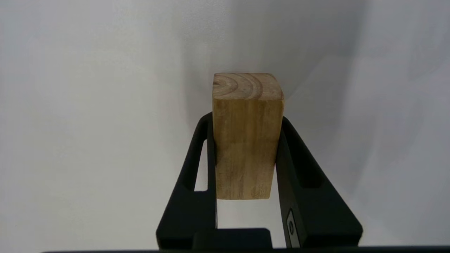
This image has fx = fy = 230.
Operator: How long is the block from one end to the other? Give it in centimetres.
Robot: 6.8 centimeters
Operator: How wide is the block, for grasping purposes? Give it in centimetres.
Robot: 3.0 centimeters
Operator: Depth estimate for the block, please. Give it in centimetres.
Robot: 10.4 centimeters
